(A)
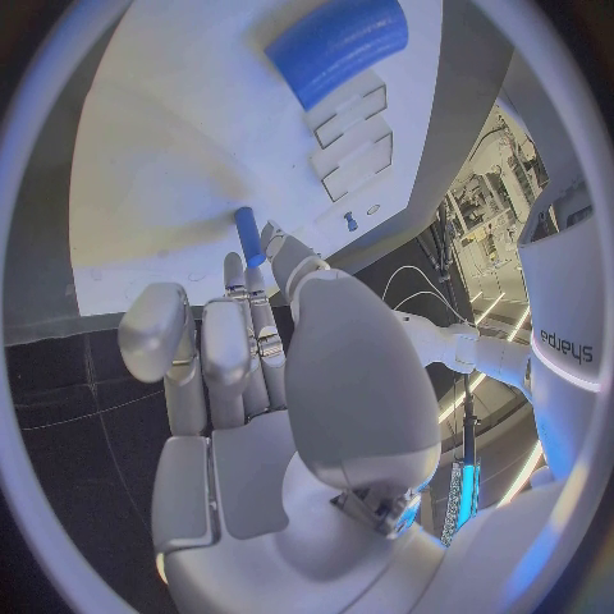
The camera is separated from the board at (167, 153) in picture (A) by 67 mm.
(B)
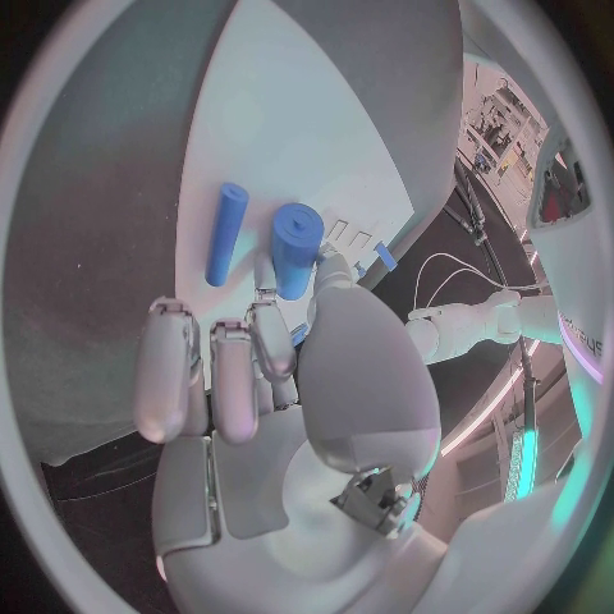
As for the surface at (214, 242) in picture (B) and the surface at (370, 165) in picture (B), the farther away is the surface at (370, 165) in picture (B).
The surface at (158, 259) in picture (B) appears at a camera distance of 77 mm.
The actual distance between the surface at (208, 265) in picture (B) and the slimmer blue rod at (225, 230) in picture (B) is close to 23 mm.
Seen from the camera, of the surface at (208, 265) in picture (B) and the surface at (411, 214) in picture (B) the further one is the surface at (411, 214) in picture (B).
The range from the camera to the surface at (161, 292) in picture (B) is 94 mm.
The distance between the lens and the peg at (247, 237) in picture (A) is 122 mm.
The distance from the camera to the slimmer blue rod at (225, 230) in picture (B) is 76 mm.
